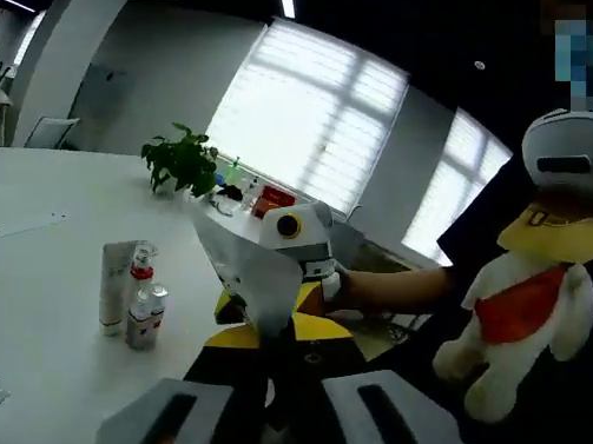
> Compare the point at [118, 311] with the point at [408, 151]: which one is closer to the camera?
The point at [118, 311].
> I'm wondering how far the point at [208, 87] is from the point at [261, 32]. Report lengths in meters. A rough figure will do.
0.9 meters.
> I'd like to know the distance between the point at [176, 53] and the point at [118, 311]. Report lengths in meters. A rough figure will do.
3.1 meters.
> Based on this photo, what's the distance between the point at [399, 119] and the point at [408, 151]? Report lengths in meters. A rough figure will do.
0.4 meters.
